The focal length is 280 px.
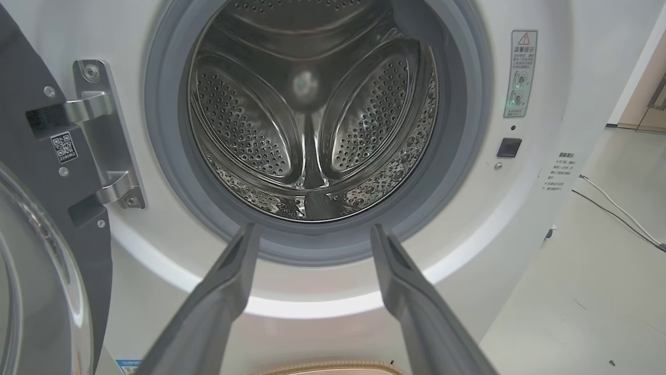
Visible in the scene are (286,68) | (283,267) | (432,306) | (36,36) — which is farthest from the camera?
(286,68)

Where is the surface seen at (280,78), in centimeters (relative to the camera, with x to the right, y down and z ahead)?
(-9.9, -20.4, 51.2)

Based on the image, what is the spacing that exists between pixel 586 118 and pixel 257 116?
49.4 cm

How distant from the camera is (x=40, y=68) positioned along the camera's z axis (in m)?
0.15

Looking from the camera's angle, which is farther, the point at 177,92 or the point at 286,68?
the point at 286,68

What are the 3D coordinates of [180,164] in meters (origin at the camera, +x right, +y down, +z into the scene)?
(-0.140, -0.021, 0.246)

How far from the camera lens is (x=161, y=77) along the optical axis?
208 mm

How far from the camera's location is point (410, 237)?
33.3 centimetres

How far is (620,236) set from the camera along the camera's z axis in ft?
3.24

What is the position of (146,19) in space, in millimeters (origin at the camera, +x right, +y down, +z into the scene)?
(-135, -123, 189)

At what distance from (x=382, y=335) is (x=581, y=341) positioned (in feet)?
1.83

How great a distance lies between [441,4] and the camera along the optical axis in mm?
210

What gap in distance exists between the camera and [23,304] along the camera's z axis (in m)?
0.14

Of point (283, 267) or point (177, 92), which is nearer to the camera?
point (177, 92)

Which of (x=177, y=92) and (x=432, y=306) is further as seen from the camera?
(x=177, y=92)

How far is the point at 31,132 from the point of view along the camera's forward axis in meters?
0.15

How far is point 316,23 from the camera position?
46.3cm

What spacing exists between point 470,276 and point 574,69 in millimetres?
244

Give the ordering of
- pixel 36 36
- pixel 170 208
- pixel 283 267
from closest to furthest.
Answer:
pixel 36 36, pixel 170 208, pixel 283 267

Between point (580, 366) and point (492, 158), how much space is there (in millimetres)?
597

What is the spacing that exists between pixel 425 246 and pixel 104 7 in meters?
0.38

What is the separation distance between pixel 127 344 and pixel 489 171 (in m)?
0.47

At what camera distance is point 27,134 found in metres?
0.15
